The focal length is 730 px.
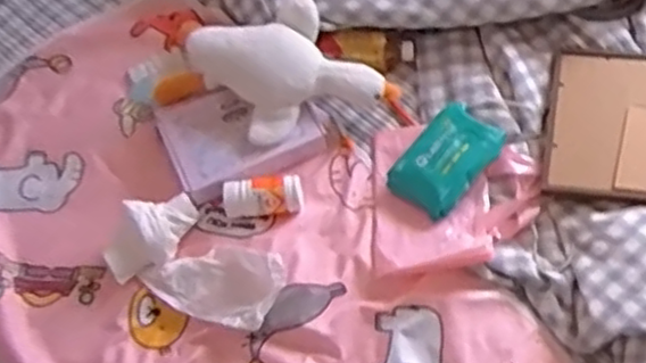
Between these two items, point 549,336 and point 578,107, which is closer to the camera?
point 549,336

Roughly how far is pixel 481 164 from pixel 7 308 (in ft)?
2.190

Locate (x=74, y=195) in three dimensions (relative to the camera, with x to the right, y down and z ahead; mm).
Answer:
(-353, 21, 1164)

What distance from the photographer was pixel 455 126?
1.034 m

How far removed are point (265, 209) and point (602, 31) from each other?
60.1 cm

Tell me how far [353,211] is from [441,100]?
8.98 inches

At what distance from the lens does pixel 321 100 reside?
119.4 centimetres

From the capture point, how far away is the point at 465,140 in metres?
1.024

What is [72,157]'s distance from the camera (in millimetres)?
1191

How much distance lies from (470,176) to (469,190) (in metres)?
0.034

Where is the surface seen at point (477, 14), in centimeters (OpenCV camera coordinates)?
(24.0, -26.1, 111.3)

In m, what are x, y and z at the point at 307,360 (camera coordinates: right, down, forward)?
(-0.016, 0.237, 0.988)

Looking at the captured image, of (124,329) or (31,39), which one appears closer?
(124,329)

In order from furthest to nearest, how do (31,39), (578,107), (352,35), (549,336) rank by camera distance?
(31,39) > (352,35) > (578,107) > (549,336)

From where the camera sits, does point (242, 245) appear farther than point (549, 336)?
Yes

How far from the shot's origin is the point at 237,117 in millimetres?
1132

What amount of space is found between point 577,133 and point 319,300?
44.4cm

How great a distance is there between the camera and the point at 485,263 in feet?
3.168

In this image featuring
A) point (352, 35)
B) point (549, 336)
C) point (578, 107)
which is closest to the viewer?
point (549, 336)

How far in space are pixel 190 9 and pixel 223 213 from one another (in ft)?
1.242

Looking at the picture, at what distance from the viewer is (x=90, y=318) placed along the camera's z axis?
1069 millimetres

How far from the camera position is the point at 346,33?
1155 millimetres

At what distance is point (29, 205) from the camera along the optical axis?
116.7cm
